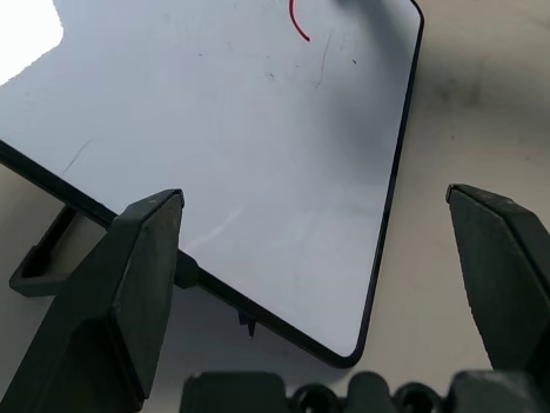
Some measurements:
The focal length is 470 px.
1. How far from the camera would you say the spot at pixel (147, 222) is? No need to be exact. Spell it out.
ninety-eight millimetres
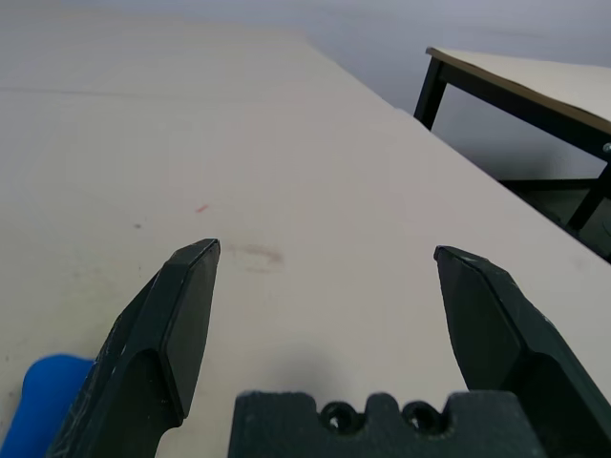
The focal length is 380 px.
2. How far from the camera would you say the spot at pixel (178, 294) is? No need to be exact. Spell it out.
eighty-six millimetres
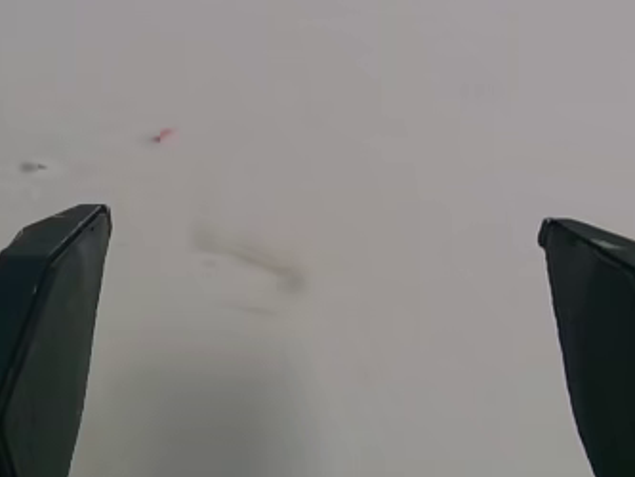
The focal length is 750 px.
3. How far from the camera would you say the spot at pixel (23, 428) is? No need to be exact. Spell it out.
eighty-two millimetres
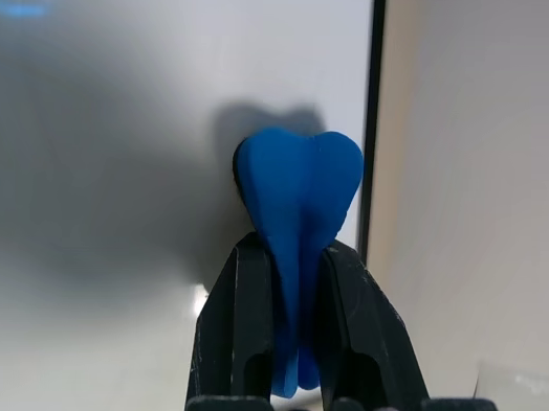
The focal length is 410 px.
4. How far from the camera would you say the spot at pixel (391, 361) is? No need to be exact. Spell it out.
seventy-seven millimetres
